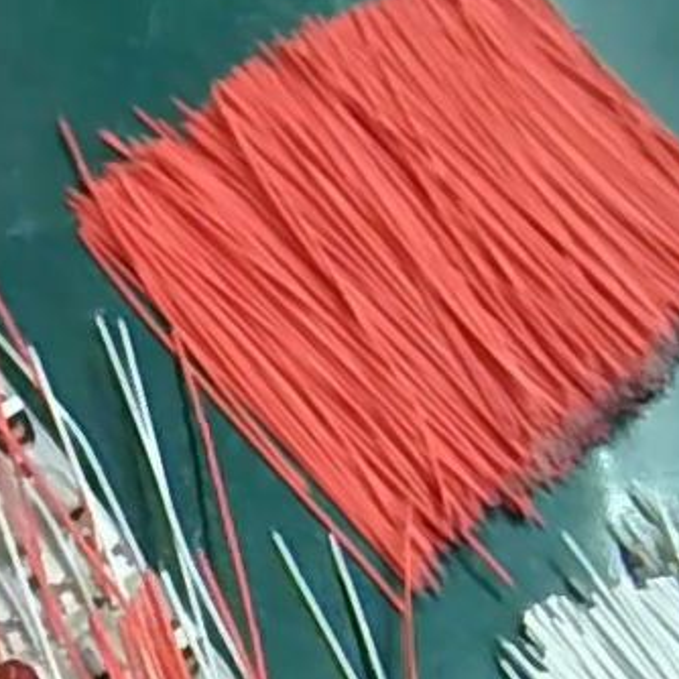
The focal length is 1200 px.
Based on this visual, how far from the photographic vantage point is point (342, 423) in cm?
31.3

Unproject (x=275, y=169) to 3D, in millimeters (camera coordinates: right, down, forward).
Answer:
(-18, -49, 344)

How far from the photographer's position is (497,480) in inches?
11.62

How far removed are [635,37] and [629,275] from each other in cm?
11.8

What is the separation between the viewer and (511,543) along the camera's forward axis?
0.991 feet

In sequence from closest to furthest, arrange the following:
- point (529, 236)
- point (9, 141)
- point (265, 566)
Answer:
point (265, 566) → point (529, 236) → point (9, 141)

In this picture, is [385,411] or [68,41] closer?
[385,411]

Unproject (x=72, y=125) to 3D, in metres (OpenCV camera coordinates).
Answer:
(-0.082, -0.066, 0.369)

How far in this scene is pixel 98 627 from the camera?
0.938ft

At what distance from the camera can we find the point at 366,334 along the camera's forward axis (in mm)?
321

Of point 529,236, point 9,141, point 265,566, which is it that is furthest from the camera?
point 9,141

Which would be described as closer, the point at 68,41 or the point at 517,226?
the point at 517,226

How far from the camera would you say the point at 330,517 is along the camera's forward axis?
0.993 ft

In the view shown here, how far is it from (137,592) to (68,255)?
0.343 feet

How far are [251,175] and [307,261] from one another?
3.3 cm

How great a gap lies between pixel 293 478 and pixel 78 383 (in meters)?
0.064

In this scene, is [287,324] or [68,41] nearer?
[287,324]

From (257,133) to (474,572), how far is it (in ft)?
0.465

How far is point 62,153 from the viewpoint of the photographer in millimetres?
364

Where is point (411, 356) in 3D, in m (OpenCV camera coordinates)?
(0.019, 0.005, 0.316)

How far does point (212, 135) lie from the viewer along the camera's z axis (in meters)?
0.353

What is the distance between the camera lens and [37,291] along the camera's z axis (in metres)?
0.334

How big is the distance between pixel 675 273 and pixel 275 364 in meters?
0.110
